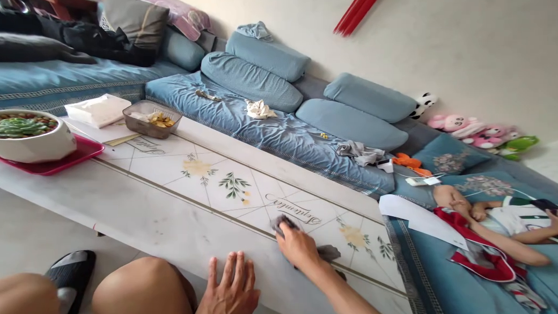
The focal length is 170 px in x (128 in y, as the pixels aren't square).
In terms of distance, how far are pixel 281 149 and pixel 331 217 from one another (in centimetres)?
60.2

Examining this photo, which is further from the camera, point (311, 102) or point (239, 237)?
point (311, 102)

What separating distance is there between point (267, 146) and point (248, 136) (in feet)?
0.459

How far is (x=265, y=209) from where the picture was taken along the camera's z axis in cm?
50.7

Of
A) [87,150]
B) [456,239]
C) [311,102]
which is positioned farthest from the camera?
[311,102]

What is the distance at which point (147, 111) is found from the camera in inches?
22.81

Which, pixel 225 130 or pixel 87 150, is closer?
pixel 87 150

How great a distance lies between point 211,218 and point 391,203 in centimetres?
112.5

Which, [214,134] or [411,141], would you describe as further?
[411,141]

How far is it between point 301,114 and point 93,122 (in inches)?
52.15

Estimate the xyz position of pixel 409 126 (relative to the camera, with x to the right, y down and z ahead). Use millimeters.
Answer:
(1039, -317, 1649)

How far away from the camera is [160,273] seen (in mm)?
252

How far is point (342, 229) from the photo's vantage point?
59.2cm

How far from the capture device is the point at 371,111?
150.6 cm

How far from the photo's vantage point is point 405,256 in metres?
0.861

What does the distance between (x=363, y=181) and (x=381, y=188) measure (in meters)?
0.134

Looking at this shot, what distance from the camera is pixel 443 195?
4.056ft

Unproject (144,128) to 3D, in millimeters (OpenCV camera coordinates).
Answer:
(-453, -128, 500)

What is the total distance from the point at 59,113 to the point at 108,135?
0.431m

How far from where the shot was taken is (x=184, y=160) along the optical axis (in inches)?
20.35

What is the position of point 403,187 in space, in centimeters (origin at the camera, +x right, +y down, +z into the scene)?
(81.3, 28.1, 128.6)

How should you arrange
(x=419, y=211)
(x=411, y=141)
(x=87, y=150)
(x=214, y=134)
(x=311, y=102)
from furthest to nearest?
(x=411, y=141)
(x=311, y=102)
(x=419, y=211)
(x=214, y=134)
(x=87, y=150)

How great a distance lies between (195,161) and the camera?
531mm
